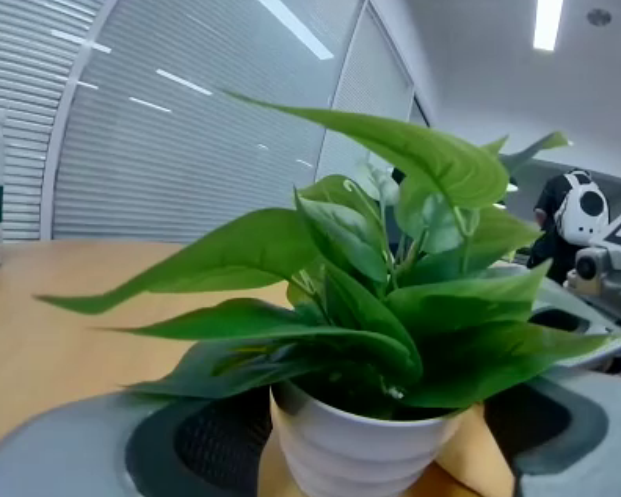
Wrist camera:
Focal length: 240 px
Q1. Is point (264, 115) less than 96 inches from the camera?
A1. Yes

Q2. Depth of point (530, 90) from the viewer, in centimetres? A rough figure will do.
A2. Around 183 centimetres

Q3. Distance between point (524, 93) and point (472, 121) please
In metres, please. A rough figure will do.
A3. Around 0.84 metres

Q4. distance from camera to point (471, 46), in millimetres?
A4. Around 2087 millimetres

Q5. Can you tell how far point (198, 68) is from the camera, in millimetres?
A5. Around 729 millimetres

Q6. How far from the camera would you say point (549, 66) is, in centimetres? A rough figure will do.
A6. Around 153 centimetres

